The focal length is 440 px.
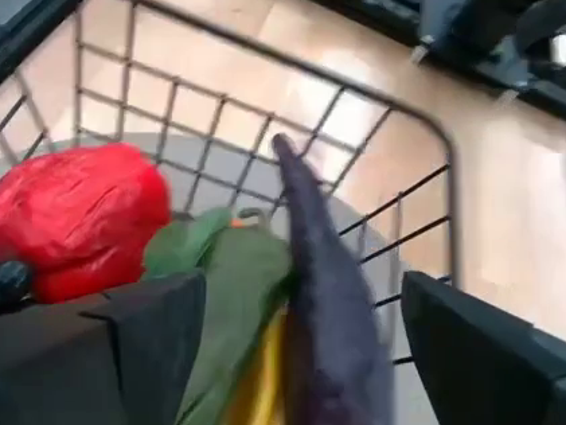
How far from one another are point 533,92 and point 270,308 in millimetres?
455

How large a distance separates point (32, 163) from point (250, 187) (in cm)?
15.2

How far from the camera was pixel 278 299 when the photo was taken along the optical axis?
16.9 cm

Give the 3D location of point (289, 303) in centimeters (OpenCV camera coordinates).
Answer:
(0.2, 3.6, 17.2)

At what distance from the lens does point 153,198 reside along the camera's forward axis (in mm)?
213

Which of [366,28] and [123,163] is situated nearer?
[123,163]

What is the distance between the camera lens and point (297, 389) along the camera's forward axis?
15.4 cm

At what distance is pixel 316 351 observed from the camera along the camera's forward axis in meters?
0.151

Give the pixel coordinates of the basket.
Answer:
(421, 123)

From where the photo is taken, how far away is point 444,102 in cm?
45.0

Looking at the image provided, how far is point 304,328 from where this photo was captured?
0.160 meters

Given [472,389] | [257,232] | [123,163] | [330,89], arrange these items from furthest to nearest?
[330,89] > [123,163] > [257,232] > [472,389]

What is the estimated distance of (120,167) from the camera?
0.203 meters

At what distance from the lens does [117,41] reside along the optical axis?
1.157 feet

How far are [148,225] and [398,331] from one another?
0.178 m

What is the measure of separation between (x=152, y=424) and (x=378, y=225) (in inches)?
10.97

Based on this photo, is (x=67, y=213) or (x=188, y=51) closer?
(x=67, y=213)

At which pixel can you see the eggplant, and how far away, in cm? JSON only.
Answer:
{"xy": [319, 297], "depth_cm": 16.4}

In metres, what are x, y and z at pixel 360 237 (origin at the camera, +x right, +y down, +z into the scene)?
(0.056, 0.018, 0.317)
